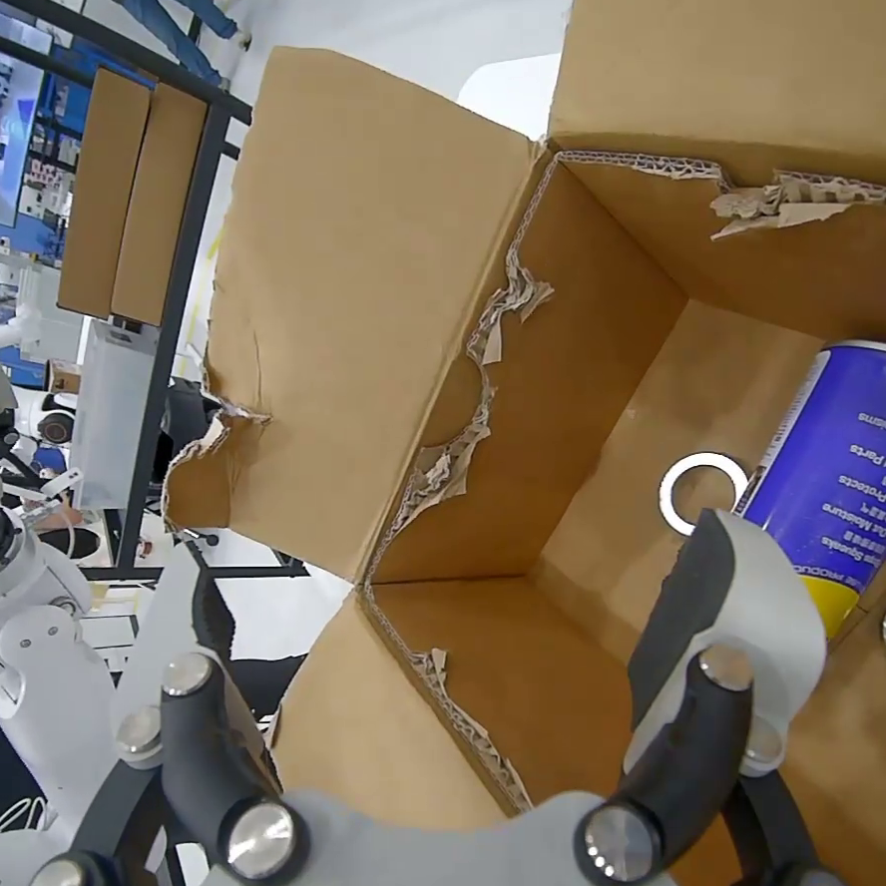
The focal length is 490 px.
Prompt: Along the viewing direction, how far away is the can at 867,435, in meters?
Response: 0.199 m.

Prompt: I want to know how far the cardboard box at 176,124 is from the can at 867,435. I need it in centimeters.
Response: 77.7 cm.

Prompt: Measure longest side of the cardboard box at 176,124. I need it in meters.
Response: 0.288 m.

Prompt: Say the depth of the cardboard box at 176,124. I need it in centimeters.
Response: 57.1 cm.

